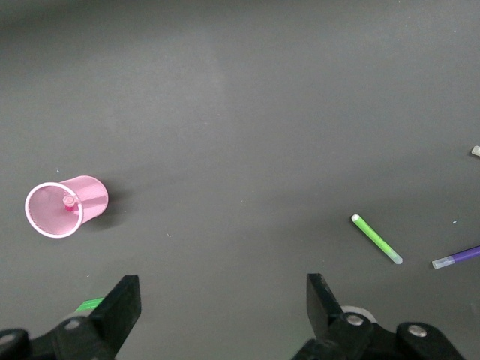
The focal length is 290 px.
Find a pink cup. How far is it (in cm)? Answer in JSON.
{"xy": [57, 206], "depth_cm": 51.1}
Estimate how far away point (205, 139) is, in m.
0.53
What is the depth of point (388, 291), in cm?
57.5
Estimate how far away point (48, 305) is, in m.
0.59
